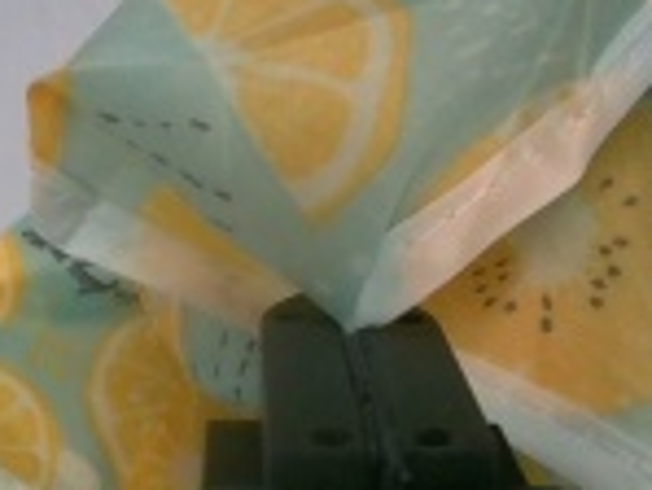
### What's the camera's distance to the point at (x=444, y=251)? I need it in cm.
9.7 cm

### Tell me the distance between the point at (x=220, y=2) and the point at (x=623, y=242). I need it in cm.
5.1 cm

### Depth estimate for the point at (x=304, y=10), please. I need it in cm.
9.7 cm

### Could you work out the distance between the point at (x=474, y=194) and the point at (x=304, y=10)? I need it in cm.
2.5 cm

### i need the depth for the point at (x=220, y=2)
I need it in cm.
9.8 cm

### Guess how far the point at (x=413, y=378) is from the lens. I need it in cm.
9.0 cm

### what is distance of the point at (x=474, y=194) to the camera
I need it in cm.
9.6 cm

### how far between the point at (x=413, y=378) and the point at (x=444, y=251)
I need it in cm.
1.4 cm

